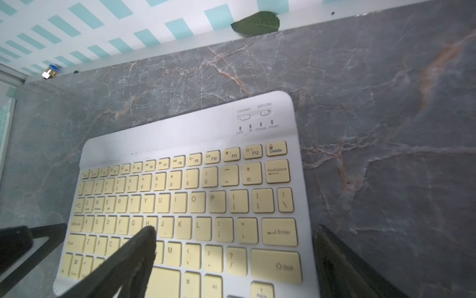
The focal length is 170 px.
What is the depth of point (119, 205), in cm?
16.1
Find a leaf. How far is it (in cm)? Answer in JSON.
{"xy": [256, 22], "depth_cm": 17.9}
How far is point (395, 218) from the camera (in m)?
0.088
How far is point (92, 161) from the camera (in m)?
0.199
